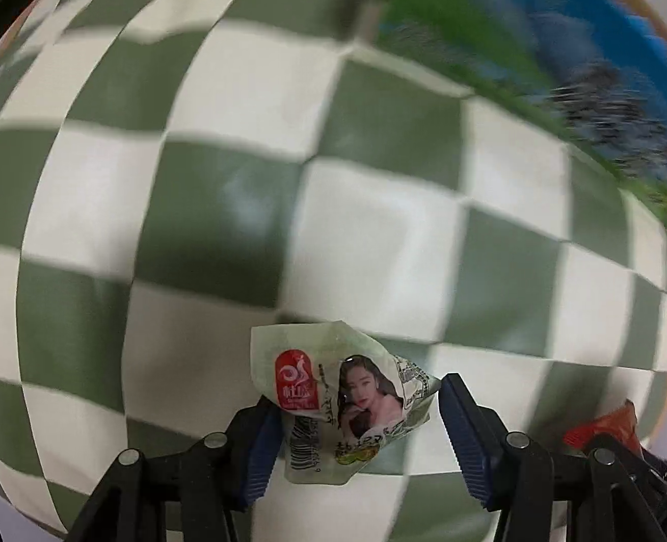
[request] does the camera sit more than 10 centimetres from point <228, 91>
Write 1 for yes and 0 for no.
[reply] 1
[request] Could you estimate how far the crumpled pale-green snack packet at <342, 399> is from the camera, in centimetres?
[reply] It's 9.3 centimetres away.
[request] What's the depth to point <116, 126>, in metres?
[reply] The depth is 0.134 metres.
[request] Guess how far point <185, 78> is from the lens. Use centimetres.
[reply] It's 13.9 centimetres away.
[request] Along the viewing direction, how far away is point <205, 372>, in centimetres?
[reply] I'd say 13.6 centimetres.
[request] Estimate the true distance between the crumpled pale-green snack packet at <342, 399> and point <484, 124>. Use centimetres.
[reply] Looks like 16.8 centimetres.
